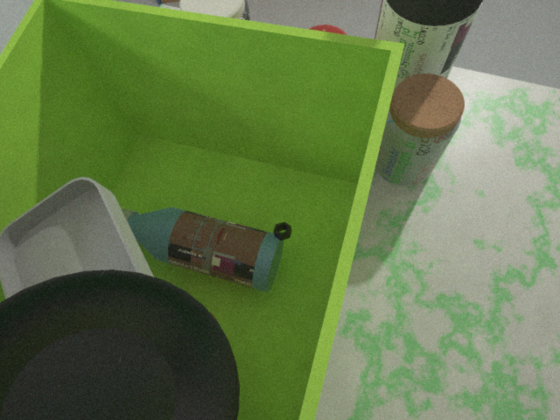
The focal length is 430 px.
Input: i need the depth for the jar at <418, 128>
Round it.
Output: 0.39 m
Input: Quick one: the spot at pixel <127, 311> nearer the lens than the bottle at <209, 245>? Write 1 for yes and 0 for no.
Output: 1
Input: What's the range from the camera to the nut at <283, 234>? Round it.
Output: 0.42 m
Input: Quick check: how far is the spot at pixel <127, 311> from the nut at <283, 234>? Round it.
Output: 0.20 m
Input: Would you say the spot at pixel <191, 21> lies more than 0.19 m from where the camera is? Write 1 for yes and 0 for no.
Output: 1
